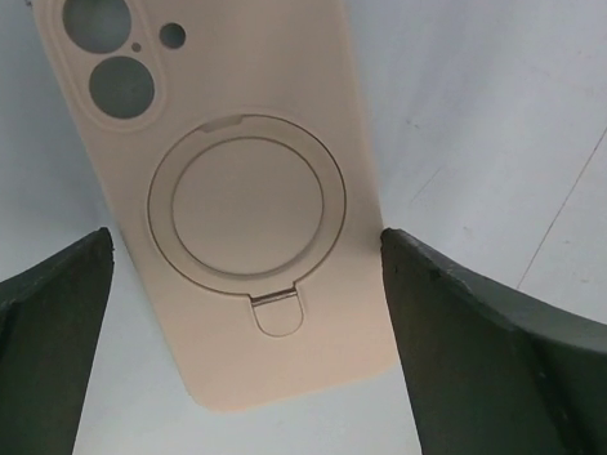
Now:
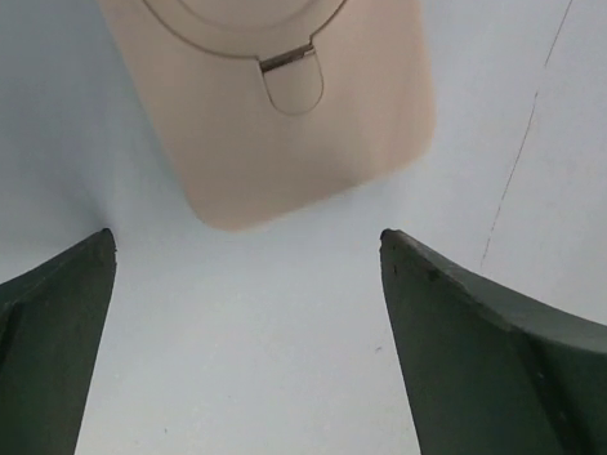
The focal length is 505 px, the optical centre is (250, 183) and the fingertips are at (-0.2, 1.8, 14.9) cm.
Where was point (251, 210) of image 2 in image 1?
[237, 400]
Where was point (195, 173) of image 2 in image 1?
[192, 369]
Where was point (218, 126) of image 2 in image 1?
[213, 340]
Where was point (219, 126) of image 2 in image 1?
[214, 340]
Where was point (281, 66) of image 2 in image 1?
[268, 302]
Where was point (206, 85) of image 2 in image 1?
[206, 311]
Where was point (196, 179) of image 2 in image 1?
[192, 374]
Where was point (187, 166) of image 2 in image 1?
[186, 364]
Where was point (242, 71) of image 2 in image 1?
[236, 303]
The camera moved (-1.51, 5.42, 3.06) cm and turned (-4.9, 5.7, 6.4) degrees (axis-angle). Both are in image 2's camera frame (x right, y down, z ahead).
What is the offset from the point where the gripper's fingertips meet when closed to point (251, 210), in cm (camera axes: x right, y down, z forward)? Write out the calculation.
In image 1: (237, 400)
Lens distortion: small
Corrected for the turn = (237, 400) rotated by (4.9, -5.7, -6.4) degrees = (209, 354)
Disparity in y = 354 - 210 = 144 px
Pixels from centre = 354 - 183 = 171 px
Depth = (focal length * move down - pixels from centre * move ahead) / disparity = (505 * 5.42 - 171 * 3.06) / 144 = (2737.1 - 523.26) / 144 = 2213.84 / 144 = 15.4 cm
Right of the camera = (x - centre x) * depth / focal length = (251 - 250) * 15.4 / 505 = 0.0 cm
Down from the camera = (y - centre y) * depth / focal length = (210 - 183) * 15.4 / 505 = 0.8 cm
Offset = (right, down, depth) - fingertips = (0.0, 0.8, 15.4) - (-0.2, 1.8, 14.9) = (0.2, -1.0, 0.5) cm
Would the fingertips close on that exact spot? maybe
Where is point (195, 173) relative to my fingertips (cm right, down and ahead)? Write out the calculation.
In image 1: (192, 369)
Lens distortion: small
Corrected for the turn = (192, 369) rotated by (4.9, -5.7, -6.4) degrees = (161, 332)
Disparity in y = 332 - 173 = 159 px
Pixels from centre = 332 - 183 = 149 px
Depth = (focal length * move down - pixels from centre * move ahead) / disparity = (505 * 5.42 - 149 * 3.06) / 159 = (2737.1 - 455.94) / 159 = 2281.16 / 159 = 14.3 cm
Right of the camera = (x - centre x) * depth / focal length = (195 - 250) * 14.3 / 505 = -1.6 cm
Down from the camera = (y - centre y) * depth / focal length = (173 - 183) * 14.3 / 505 = -0.3 cm
Offset = (right, down, depth) - fingertips = (-1.6, -0.3, 14.3) - (-0.2, 1.8, 14.9) = (-1.4, -2.1, -0.6) cm
Would the fingertips close on that exact spot? no
